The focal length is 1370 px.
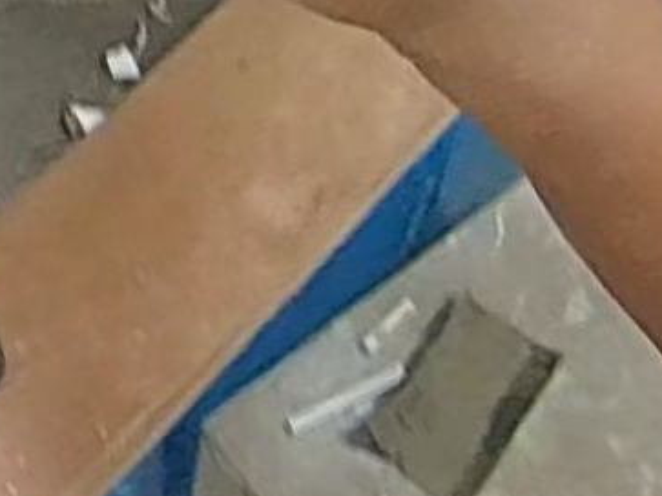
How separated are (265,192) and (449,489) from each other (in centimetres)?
27.6

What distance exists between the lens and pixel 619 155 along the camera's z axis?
1.156ft

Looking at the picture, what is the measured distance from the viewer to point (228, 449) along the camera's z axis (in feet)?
3.229

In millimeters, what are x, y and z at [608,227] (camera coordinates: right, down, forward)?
(75, -6, 385)

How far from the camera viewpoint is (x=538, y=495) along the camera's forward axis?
98.5 centimetres

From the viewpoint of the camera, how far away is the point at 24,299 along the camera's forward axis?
2.641 ft

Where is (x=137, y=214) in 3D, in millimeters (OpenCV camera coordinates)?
(-120, -21, 840)

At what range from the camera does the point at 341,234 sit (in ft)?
2.769

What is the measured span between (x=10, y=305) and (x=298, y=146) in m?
0.206

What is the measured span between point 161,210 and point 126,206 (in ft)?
0.072

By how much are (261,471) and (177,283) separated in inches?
8.27

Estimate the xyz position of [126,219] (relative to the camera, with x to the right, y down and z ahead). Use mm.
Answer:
(-126, -17, 837)

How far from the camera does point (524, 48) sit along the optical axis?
1.045 ft

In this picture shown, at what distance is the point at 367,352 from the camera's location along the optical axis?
1017 millimetres

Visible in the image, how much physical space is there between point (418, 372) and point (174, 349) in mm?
265

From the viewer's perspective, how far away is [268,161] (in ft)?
2.837

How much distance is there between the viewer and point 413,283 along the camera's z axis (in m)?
1.040
